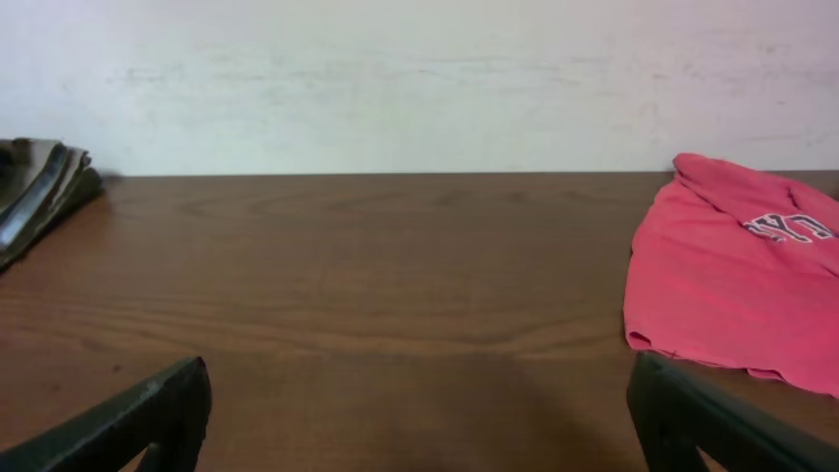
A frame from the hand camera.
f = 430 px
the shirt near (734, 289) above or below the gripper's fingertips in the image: above
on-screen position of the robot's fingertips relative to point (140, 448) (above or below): above
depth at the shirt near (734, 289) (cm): 36.9
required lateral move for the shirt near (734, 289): right
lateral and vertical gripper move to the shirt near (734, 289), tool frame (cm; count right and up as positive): (27.8, -12.6)
